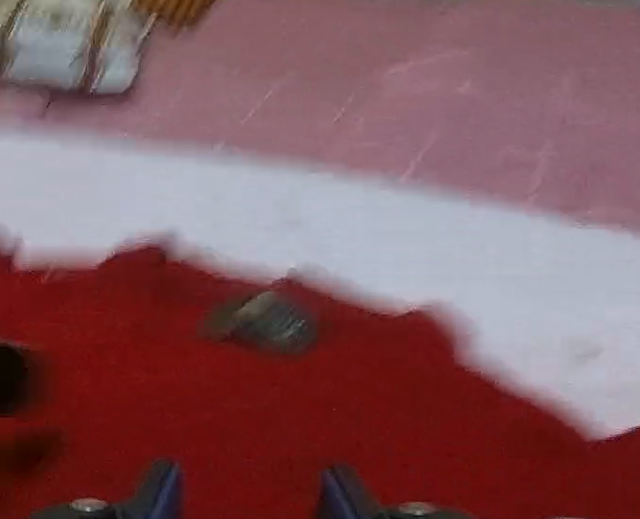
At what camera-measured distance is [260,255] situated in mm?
266

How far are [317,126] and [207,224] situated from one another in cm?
79.9

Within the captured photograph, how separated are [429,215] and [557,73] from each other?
3.076ft

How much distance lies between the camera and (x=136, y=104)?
46.88 inches

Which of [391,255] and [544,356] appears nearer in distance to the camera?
[544,356]

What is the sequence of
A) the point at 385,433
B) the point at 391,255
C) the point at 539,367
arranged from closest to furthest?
the point at 385,433, the point at 539,367, the point at 391,255

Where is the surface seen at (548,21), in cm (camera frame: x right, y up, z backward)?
(49.0, 51.1, -140.6)

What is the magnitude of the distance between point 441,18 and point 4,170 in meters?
1.357

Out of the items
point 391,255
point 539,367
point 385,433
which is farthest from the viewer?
point 391,255

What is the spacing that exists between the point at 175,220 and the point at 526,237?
0.468ft

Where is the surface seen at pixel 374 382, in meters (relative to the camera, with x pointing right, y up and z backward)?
(0.013, -0.028, -0.160)

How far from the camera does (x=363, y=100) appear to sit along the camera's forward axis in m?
1.148

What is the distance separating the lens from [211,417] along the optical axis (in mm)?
154

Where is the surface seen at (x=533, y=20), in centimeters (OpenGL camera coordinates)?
(45.8, 51.3, -141.5)

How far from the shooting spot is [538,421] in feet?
0.482

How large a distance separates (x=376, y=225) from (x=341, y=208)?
20mm

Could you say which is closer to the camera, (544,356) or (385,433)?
(385,433)

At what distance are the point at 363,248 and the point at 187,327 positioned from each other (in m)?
0.102

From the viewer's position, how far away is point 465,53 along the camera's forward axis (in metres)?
1.188

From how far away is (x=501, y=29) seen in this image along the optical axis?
1.330 meters

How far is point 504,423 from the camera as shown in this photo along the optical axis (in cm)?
14.8

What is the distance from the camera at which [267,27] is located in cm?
157.4
